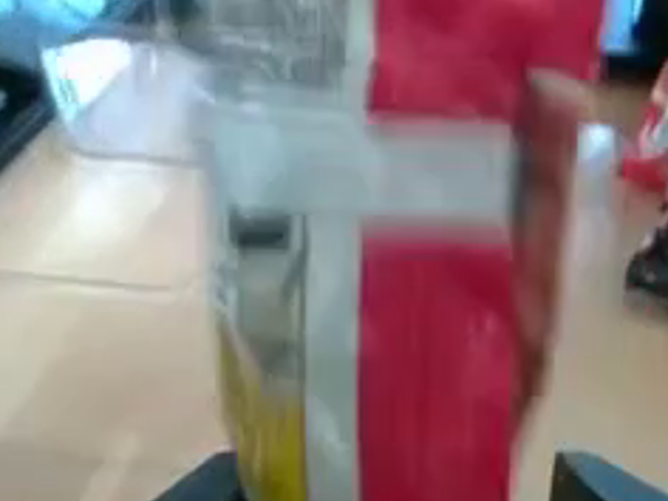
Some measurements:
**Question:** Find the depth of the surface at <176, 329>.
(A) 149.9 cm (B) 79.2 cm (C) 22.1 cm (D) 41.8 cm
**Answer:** D

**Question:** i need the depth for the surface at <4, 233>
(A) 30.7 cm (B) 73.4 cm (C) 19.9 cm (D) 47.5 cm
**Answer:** D

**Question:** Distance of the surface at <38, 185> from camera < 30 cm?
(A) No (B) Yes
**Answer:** A

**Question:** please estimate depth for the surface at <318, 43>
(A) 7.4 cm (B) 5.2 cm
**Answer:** A

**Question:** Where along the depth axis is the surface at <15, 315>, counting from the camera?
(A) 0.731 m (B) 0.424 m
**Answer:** B

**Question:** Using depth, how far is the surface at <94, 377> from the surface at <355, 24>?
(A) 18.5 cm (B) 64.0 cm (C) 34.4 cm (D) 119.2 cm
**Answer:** C

